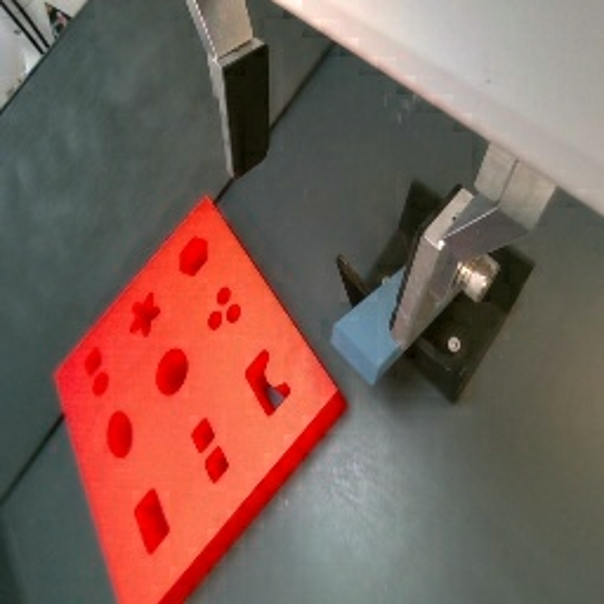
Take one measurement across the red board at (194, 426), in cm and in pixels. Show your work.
Physical size ≈ 24.9 cm
Edges: (87, 334), (273, 494)
Apparent size = √((273 - 87)² + (494 - 334)²) = 245 px
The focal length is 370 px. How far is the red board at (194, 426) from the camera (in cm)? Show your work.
Distance from the camera = focal length × physical size / apparent size = 370 × 24.9 / 245 = 37.6 cm
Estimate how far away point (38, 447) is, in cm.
45.0
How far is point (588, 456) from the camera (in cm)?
28.2
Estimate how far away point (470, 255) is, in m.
0.099
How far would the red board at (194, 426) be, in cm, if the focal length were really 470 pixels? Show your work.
Distance from the camera = focal length × physical size / apparent size = 470 × 24.9 / 245 = 47.8 cm
